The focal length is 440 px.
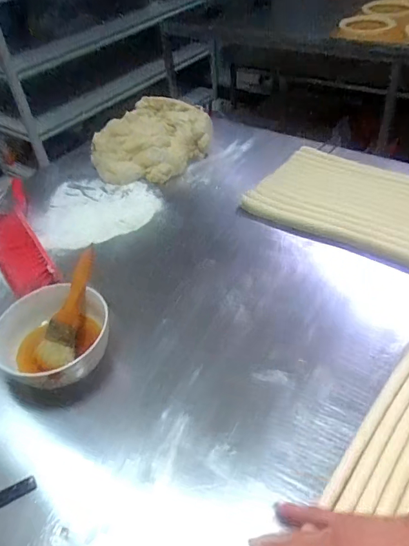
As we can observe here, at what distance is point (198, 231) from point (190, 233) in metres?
0.015

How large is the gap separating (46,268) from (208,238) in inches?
10.77

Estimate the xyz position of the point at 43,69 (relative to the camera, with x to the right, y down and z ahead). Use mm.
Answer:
(-640, -809, 1742)

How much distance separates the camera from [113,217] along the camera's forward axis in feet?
2.829

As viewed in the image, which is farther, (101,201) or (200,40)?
(200,40)

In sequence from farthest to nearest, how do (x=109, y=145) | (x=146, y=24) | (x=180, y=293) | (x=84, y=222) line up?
(x=146, y=24)
(x=109, y=145)
(x=84, y=222)
(x=180, y=293)

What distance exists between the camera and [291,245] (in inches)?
29.74

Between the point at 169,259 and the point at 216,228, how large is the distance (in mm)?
104

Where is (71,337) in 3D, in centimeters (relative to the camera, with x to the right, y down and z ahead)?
(-17.9, 8.8, 59.3)

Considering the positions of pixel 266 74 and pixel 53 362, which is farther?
pixel 266 74

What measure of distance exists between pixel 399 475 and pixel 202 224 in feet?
1.640

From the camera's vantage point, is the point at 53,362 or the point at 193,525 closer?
the point at 193,525

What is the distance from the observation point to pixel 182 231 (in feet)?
2.625

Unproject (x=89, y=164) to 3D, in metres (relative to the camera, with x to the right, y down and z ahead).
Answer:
(-0.258, -0.245, 0.989)

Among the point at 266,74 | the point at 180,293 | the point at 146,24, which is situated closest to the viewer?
the point at 180,293

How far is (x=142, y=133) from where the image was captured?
97.5 centimetres

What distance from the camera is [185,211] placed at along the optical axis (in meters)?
0.863

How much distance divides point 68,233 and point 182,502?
0.525 meters

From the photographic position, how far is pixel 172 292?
0.702 meters

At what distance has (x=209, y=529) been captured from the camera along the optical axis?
49.7 cm

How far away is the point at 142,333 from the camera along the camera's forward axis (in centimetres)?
66.0

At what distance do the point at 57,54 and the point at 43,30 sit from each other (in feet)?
0.527

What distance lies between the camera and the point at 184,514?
50.6 cm
